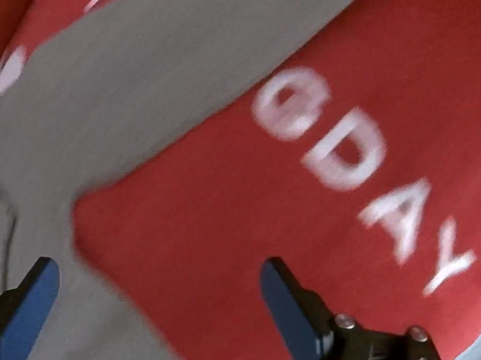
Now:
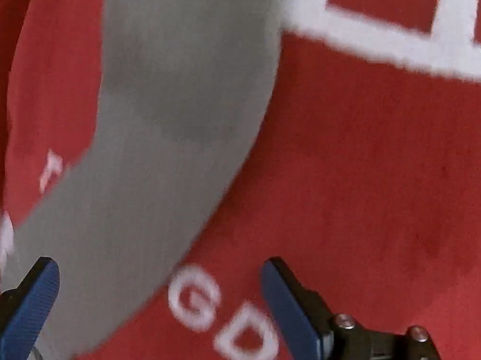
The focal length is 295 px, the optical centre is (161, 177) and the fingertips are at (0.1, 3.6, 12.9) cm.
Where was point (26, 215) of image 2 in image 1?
[49, 41]
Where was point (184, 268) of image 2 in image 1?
[285, 71]
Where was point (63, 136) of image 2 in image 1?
out of view
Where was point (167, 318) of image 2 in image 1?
[248, 123]
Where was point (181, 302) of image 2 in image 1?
[276, 102]
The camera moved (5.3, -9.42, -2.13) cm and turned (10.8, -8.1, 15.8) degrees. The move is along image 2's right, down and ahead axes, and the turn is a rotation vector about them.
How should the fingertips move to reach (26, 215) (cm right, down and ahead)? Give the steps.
Match in image 1: (49, 41)
Lens distortion: too large to triangulate
Depth ≈ 26.7 cm
Right of the camera ≈ -13.2 cm
Down from the camera ≈ 3.7 cm
From the fingertips = (right, down, depth) - fingertips = (-13.2, 3.7, 26.7) - (0.1, 3.6, 12.9) = (-13.3, 0.1, 13.8) cm
Would closing now pinch that exact spot? no
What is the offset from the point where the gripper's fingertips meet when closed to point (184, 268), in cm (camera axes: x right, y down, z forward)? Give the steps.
Match in image 1: (285, 71)
Lens distortion: too large to triangulate
Depth ≈ 14.2 cm
Right of the camera ≈ 1.2 cm
Down from the camera ≈ 4.5 cm
From the fingertips = (right, down, depth) - fingertips = (1.2, 4.5, 14.2) - (0.1, 3.6, 12.9) = (1.1, 0.9, 1.3) cm
Would closing now pinch that exact spot? maybe
